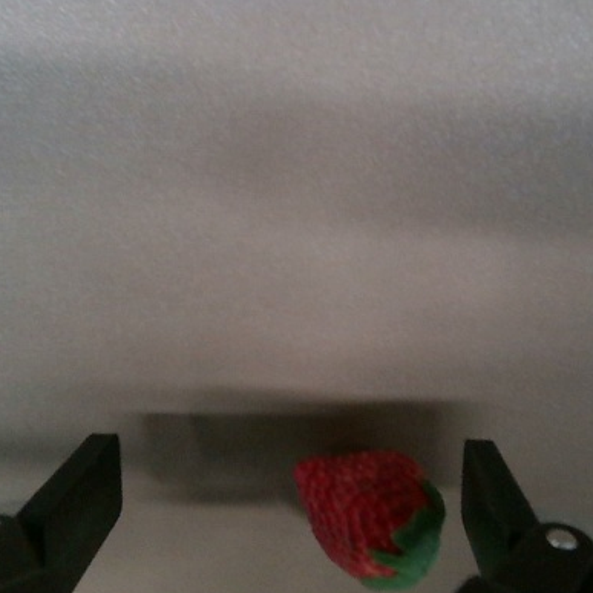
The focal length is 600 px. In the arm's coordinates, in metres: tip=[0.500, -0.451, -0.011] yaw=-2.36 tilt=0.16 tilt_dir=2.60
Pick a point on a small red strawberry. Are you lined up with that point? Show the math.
Small red strawberry: at (374, 509)
Going straight down, the gripper lands at: (292, 473)
Offset right in the picture ≈ 0.020 m
Offset up in the picture ≈ 0.010 m, ignoring height (the point only appears below the landing spot because of the viewpoint)
Picture right, in the arm's axes = (cos(yaw), sin(yaw)) = (cos(-2.36), sin(-2.36)) = (-0.710, -0.704)
Picture up, in the arm's axes = (-sin(yaw), cos(yaw)) = (0.704, -0.710)
Move = offset right · picture right + offset up · picture up = 0.020 · (-0.710, -0.704) + 0.010 · (0.704, -0.710) = (-0.007, -0.021) m
New position = tip + move = (0.500, -0.451) + (-0.007, -0.021) = (0.493, -0.472) m
Length of the move = √((-0.007)² + (-0.021)²) = 0.022 m
Lined up (within 0.02 m)? 0.022 ≥ 0.02, so no
